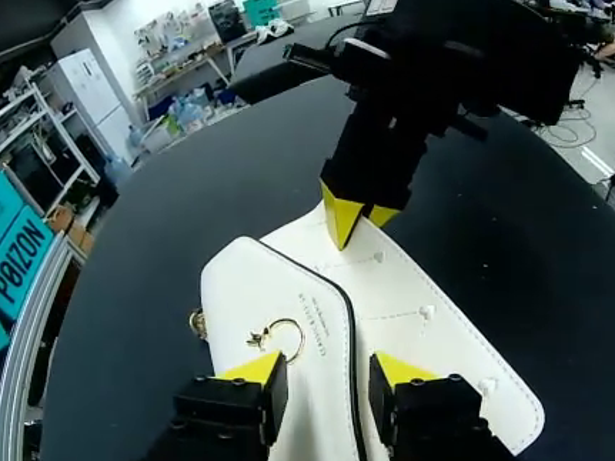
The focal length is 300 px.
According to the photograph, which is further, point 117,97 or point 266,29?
point 117,97

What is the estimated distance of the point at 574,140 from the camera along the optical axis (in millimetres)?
1225

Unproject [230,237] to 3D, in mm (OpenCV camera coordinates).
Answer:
(-85, 7, 324)

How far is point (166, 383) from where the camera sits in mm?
218

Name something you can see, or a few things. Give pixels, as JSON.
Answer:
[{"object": "gold ring clasp", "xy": [278, 337]}]

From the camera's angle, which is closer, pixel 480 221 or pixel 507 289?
pixel 507 289

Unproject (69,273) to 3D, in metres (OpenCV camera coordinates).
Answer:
(-0.808, 0.127, 0.777)

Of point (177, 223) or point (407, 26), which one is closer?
point (407, 26)

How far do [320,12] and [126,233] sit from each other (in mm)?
4669

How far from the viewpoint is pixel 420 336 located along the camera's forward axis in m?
0.13

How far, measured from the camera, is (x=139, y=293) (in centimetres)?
32.1

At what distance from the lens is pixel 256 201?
354 mm

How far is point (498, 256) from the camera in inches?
7.57

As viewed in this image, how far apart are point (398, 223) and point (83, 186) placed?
4.04m

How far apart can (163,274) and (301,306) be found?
23.3cm

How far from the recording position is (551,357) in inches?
5.04

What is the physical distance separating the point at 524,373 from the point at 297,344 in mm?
138

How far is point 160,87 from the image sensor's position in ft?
12.90
